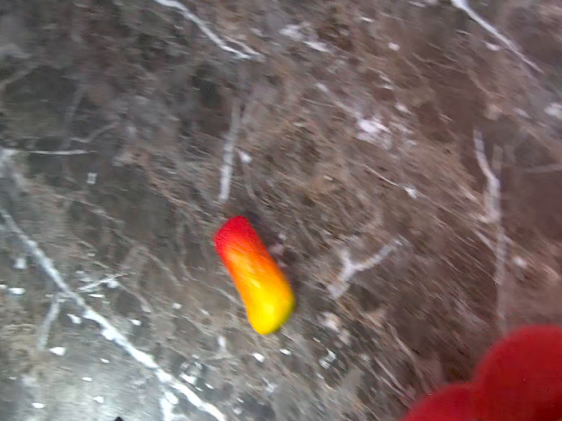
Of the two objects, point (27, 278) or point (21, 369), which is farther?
point (27, 278)

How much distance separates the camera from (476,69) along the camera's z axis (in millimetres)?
319

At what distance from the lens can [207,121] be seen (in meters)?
0.30

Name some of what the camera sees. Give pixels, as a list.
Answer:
- red flower-shaped fruit bowl (543, 378)

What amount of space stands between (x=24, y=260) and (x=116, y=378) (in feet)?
0.37

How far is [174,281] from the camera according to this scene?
0.26 meters

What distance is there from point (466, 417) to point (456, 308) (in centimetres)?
7.2

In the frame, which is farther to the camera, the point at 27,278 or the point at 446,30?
the point at 446,30

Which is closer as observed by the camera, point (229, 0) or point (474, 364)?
point (474, 364)

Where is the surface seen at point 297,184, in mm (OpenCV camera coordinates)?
(14, -19, 282)

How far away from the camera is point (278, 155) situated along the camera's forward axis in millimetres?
290

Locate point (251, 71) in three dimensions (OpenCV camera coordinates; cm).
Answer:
(-2.6, -11.4, 31.4)

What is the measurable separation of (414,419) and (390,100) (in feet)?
0.80

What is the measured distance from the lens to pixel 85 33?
1.065 feet

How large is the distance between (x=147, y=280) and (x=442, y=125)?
275mm

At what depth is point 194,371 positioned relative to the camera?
0.775 feet

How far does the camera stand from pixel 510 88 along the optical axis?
31.3 centimetres

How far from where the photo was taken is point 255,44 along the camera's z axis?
1.061ft
